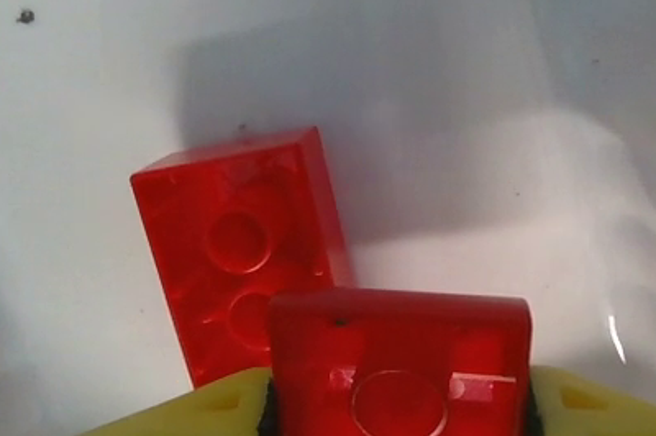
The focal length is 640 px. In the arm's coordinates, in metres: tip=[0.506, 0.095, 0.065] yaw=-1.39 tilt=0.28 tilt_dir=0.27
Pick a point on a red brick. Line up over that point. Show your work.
Red brick: at (400, 412)
Going straight down, the gripper lands at: (400, 402)
Error right in the image ≈ 0.000 m
Error up in the image ≈ 0.006 m
Image right, in the arm's axes = (cos(yaw), sin(yaw)) = (cos(-1.39), sin(-1.39)) = (0.180, -0.984)
Image up, in the arm's axes = (-sin(yaw), cos(yaw)) = (0.984, 0.180)
Move = error right * image right + error up * image up = 0.000 * (0.180, -0.984) + 0.006 * (0.984, 0.180) = (0.006, 0.001) m
Goal = tip + move = (0.506, 0.095) + (0.006, 0.001) = (0.512, 0.096) m
Length of the move = sqrt(0.006^2 + 0.001^2) = 0.006 m
Already lined up (within 0.02 m)? 0.006 < 0.02, so yes
